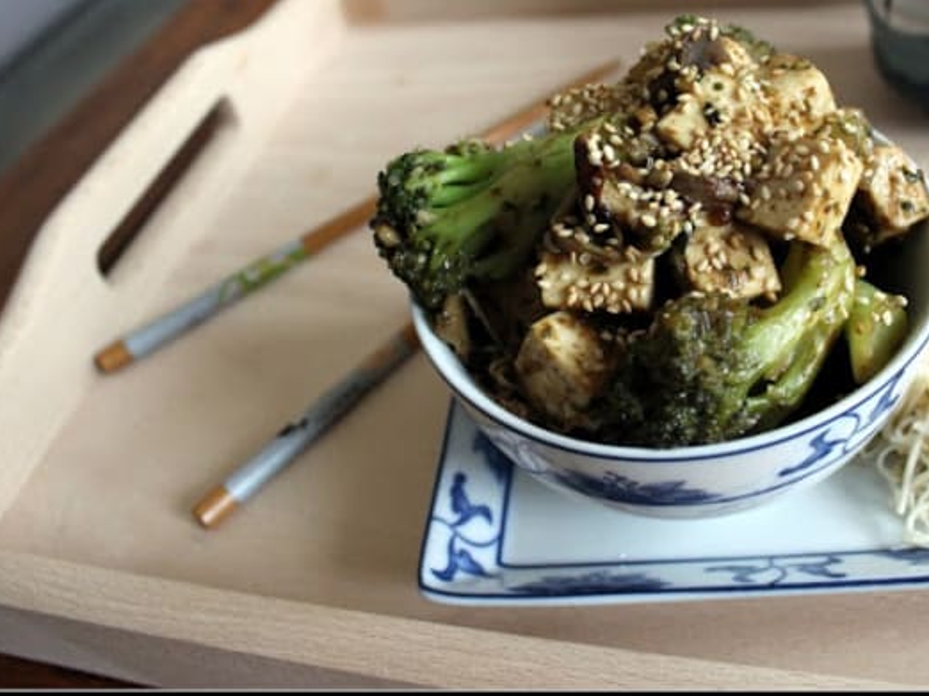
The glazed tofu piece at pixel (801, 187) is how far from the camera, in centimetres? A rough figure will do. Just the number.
34
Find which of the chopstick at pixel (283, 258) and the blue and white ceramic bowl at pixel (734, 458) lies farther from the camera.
chopstick
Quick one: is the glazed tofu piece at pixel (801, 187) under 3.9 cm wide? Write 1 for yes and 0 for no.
1
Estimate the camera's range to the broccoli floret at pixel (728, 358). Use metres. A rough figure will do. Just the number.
0.33
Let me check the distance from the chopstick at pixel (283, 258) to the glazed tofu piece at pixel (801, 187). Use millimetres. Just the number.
196
